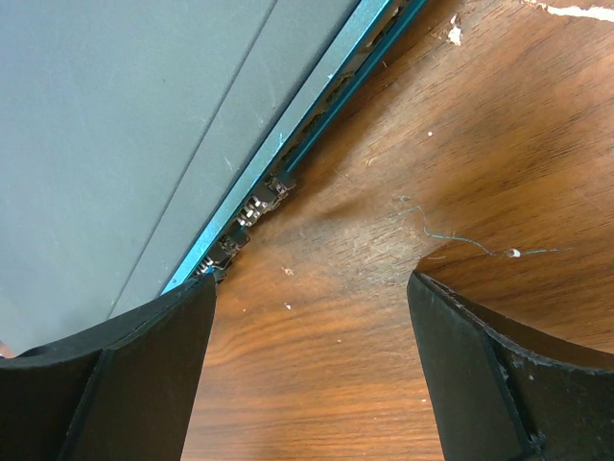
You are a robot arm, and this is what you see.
### Where along the depth axis is the point at x=211, y=93, counting from the camera? Give it in m. Just the number.
0.103

### depth from camera for the point at x=489, y=70
Give it in m. Just the number.
0.108

### Quick sanity check: the point at x=472, y=405 more than 0.2 m out from the camera? Return a boolean.
False

